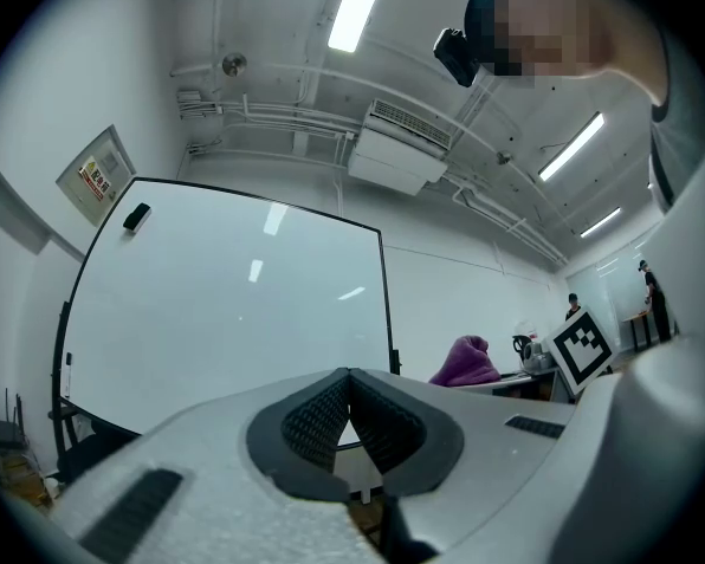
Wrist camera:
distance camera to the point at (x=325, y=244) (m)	0.71
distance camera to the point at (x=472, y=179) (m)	1.97
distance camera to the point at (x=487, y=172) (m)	2.38
